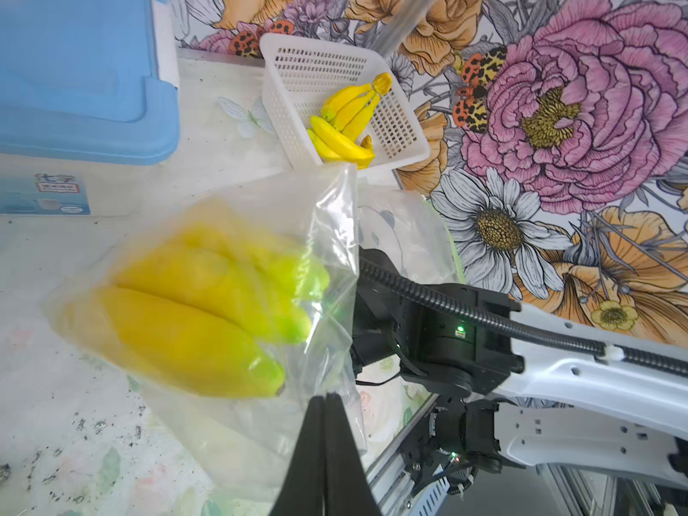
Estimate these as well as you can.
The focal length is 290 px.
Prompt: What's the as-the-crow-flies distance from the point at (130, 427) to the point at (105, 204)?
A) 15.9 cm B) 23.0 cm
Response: B) 23.0 cm

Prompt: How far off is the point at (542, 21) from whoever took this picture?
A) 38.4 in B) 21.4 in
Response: B) 21.4 in

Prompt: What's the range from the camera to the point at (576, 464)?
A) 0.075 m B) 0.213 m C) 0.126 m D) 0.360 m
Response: D) 0.360 m

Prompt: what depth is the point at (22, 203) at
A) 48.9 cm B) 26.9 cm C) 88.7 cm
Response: B) 26.9 cm

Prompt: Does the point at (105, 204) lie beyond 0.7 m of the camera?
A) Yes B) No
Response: B) No

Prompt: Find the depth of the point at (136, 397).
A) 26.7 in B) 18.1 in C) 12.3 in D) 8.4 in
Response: C) 12.3 in

